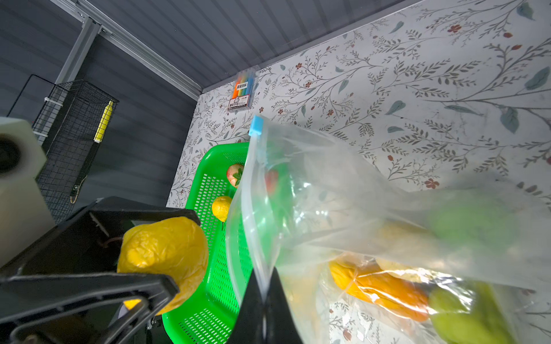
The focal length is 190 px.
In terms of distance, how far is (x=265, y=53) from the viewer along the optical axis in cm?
61.5

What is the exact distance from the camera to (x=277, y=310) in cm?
6.6

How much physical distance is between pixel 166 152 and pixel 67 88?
0.324m

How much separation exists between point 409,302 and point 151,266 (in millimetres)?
257

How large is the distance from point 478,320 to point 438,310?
27 millimetres

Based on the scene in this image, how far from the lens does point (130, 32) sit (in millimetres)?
653

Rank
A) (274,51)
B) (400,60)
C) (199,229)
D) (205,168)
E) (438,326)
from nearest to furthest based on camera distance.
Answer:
(199,229)
(438,326)
(400,60)
(205,168)
(274,51)

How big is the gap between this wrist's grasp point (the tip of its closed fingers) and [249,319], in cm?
3.2

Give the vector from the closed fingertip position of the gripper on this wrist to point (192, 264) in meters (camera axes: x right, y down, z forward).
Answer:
(-0.045, 0.006, 0.027)

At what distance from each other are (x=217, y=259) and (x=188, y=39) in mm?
636

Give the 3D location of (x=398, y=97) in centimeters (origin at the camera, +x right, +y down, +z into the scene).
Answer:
(23.1, -11.4, 33.7)

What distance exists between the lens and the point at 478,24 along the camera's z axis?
11.70 inches

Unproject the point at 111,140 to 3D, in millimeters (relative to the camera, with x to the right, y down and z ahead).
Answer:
(-515, -86, 649)

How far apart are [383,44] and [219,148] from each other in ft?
1.308

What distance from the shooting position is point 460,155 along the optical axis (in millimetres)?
266

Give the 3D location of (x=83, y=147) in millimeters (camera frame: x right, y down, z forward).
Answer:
(-476, -49, 505)

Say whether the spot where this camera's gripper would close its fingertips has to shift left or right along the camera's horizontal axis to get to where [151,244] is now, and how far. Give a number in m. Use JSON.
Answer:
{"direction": "left", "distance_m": 0.064}

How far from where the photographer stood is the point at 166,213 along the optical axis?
0.151 metres

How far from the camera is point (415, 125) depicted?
1.017 ft

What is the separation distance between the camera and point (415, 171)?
29.1 cm

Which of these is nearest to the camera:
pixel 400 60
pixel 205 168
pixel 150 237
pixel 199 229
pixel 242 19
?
pixel 150 237

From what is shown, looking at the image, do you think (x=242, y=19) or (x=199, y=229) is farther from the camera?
(x=242, y=19)

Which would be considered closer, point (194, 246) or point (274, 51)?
point (194, 246)

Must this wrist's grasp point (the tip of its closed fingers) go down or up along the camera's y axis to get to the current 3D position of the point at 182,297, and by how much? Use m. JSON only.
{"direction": "down", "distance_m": 0.024}

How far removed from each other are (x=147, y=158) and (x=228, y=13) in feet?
1.765

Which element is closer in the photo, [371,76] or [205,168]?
[371,76]

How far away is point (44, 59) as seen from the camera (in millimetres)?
531
